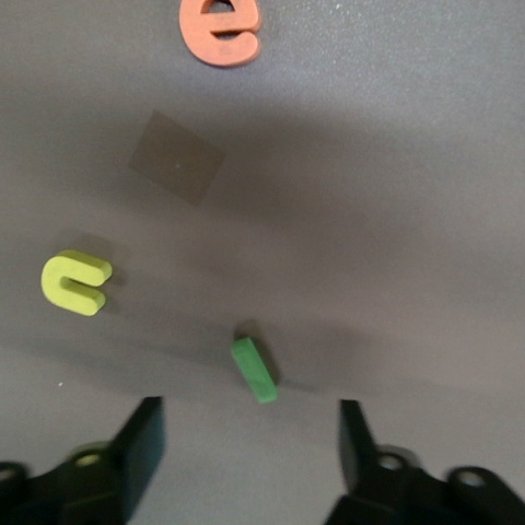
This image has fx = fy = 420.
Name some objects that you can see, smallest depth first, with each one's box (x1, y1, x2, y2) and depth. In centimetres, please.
1. brown square: [129, 112, 224, 205], 15.7 cm
2. yellow letter: [42, 249, 113, 316], 17.6 cm
3. green block: [232, 337, 278, 404], 17.9 cm

